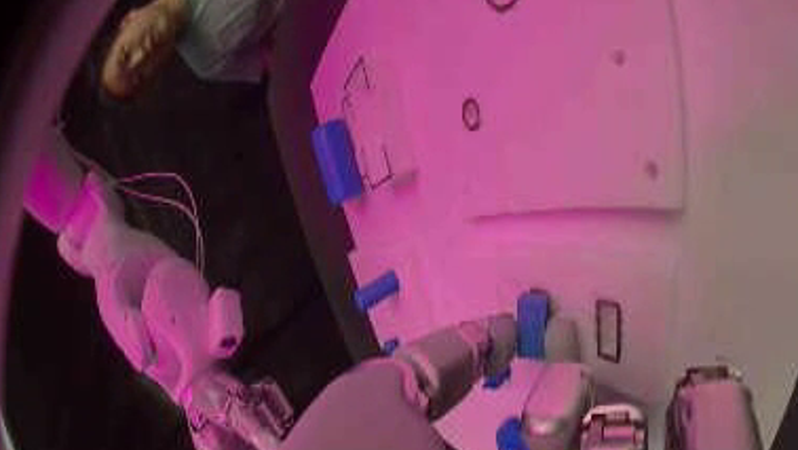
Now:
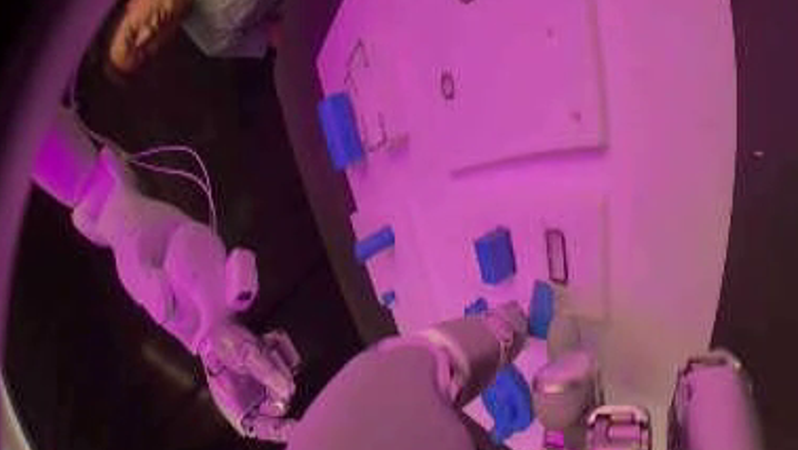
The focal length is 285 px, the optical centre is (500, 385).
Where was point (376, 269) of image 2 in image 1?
[379, 321]
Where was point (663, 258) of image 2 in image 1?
[738, 343]
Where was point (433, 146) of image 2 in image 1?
[450, 186]
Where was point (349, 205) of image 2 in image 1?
[347, 246]
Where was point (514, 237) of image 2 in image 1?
[554, 303]
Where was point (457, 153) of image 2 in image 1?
[482, 196]
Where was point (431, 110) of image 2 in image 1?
[449, 143]
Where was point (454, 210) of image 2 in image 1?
[475, 262]
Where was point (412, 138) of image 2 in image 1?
[424, 174]
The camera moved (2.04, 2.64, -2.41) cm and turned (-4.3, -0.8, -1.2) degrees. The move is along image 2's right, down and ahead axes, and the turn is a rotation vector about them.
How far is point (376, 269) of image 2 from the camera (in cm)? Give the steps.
Match in image 1: (379, 321)
Lens distortion: too large to triangulate
Depth ~ 31.2 cm
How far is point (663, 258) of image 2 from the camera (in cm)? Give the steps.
Match in image 1: (738, 343)
Lens distortion: too large to triangulate
Depth ~ 10.5 cm
